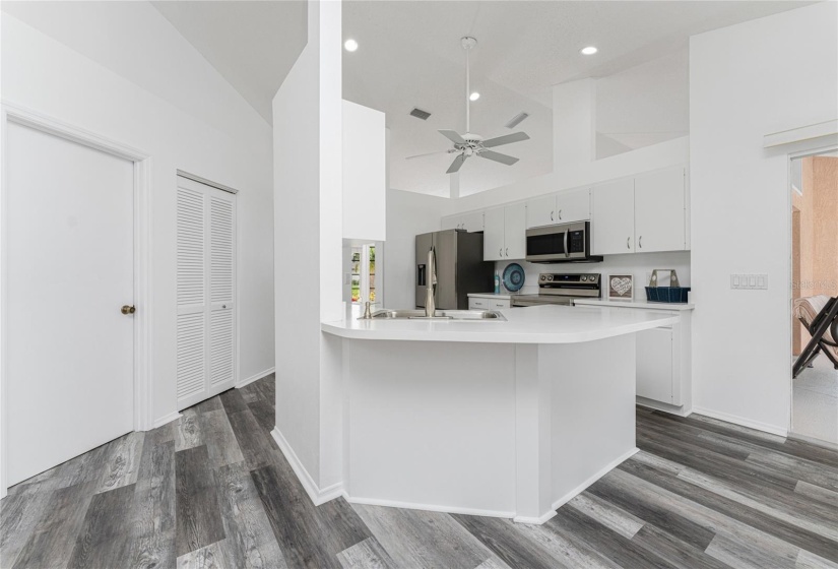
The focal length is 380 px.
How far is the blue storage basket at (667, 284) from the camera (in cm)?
324.3
